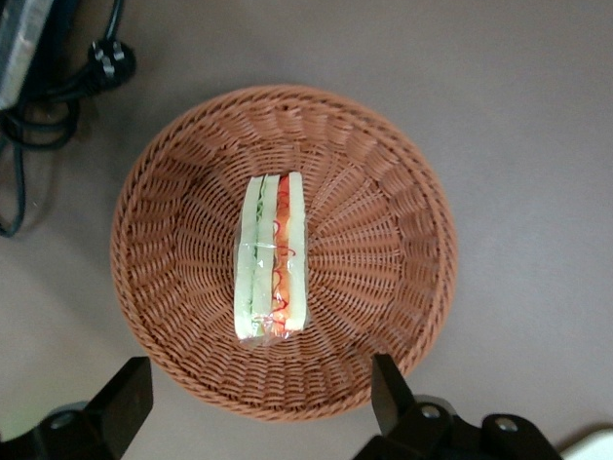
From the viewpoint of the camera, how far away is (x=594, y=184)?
335mm

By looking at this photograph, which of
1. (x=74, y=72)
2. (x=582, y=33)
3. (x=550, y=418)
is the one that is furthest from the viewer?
(x=550, y=418)

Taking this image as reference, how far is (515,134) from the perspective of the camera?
0.334 meters

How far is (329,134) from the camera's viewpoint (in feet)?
1.062

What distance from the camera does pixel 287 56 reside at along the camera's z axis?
13.28 inches

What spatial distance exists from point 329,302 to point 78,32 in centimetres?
33.8

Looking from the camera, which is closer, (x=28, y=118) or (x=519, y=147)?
(x=519, y=147)

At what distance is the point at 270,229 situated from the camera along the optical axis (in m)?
0.294

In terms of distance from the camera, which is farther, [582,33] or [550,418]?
[550,418]

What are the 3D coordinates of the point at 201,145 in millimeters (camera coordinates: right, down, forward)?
(-90, -72, 326)

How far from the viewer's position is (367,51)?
1.087 ft

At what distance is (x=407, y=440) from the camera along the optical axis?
0.091m

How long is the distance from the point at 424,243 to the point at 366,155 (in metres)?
0.090

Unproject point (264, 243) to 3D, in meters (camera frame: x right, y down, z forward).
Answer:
(-0.032, 0.010, 0.288)

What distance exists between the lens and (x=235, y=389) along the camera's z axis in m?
0.352

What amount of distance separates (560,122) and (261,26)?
27.6cm

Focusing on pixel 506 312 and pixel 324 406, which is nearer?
pixel 324 406

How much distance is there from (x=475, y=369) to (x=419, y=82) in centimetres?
28.4

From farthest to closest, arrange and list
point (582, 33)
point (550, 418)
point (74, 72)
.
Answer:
point (550, 418) > point (74, 72) > point (582, 33)

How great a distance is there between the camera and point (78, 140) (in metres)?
0.366

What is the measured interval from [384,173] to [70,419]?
0.278 m

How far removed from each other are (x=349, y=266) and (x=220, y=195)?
5.42 inches

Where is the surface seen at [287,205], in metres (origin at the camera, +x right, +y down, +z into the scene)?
(-0.016, -0.020, 0.312)
